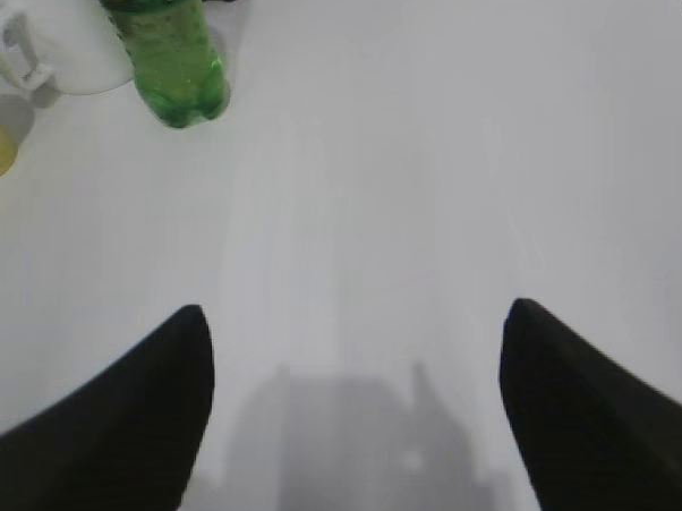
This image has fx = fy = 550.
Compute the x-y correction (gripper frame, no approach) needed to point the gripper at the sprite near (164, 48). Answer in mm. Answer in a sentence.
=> The alignment correction needed for the sprite near (164, 48) in the gripper's own frame is 108 mm left and 35 mm up.
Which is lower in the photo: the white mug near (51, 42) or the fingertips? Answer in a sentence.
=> In the photo, the fingertips appear lower than the white mug near (51, 42).
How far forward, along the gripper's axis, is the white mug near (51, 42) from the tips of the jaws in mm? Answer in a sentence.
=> The approach depth from the fingertips to the white mug near (51, 42) is about 280 mm.
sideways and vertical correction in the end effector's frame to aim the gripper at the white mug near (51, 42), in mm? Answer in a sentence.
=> The sideways and vertical offset from the gripper's axis to the white mug near (51, 42) is 191 mm left and 35 mm up.
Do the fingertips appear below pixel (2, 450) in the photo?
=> No.
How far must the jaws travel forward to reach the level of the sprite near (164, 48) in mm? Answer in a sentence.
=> The forward distance from the fingertips along the gripper's pointing direction to the sprite near (164, 48) is 243 mm.
